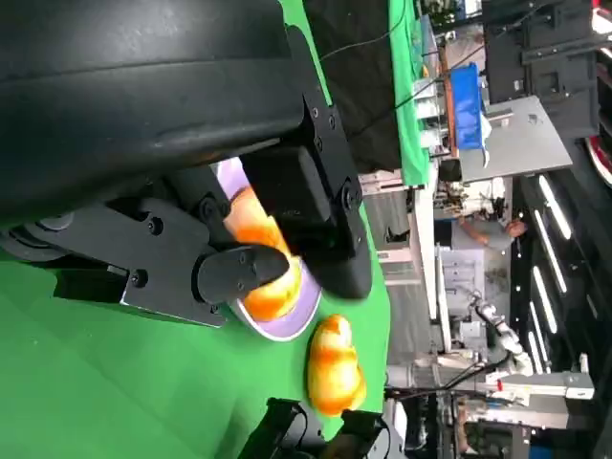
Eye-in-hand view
Verify: the point at (482,368) has smaller depth from the camera than the point at (374,123).
Answer: No
Estimate the distance that separates the point at (340,16) and the point at (497,23). Answer in a sentence.
Answer: In the real scene, the point at (340,16) and the point at (497,23) are separated by 175.3 cm, point to point.
how far is the point at (482,368) from the point at (25,382) in real life
Answer in a sentence.
Answer: The direct distance between the point at (25,382) and the point at (482,368) works out to 280.5 cm.
